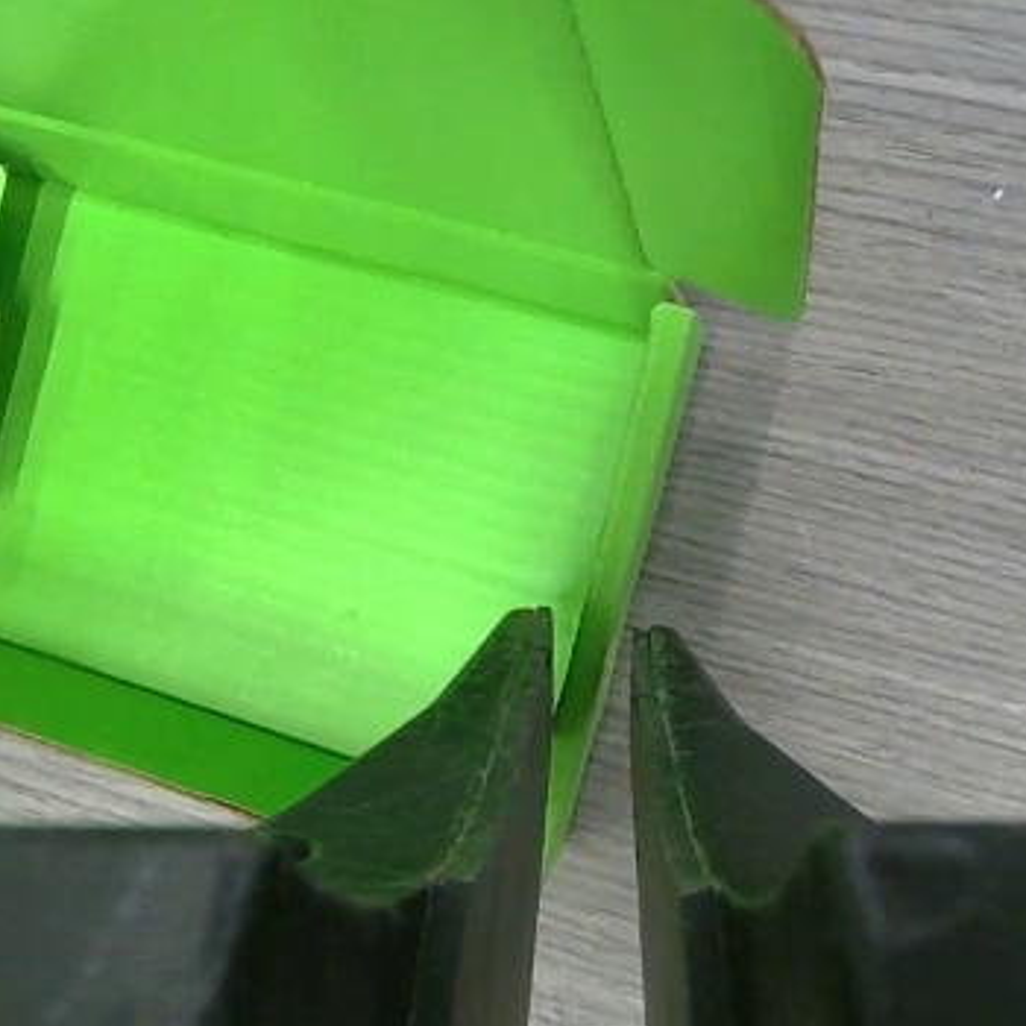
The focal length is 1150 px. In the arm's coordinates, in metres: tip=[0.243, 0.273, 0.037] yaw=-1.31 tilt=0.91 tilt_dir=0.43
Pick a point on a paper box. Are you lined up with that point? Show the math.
Paper box: at (300, 159)
Going straight down, the gripper lands at: (586, 647)
Error right in the image ~ -0.031 m
Error up in the image ~ 0.060 m
Image right, in the arm's axes = (cos(yaw), sin(yaw)) = (cos(-1.31), sin(-1.31)) = (0.258, -0.966)
Image up, in the arm's axes = (-sin(yaw), cos(yaw)) = (0.966, 0.258)
Move = error right * image right + error up * image up = -0.031 * (0.258, -0.966) + 0.060 * (0.966, 0.258) = (0.050, 0.045) m
Goal = tip + move = (0.243, 0.273) + (0.050, 0.045) = (0.293, 0.318) m
Length of the move = sqrt(0.050**2 + 0.045**2) = 0.067 m
Lined up (within 0.02 m)? 0.067 >= 0.02, so no
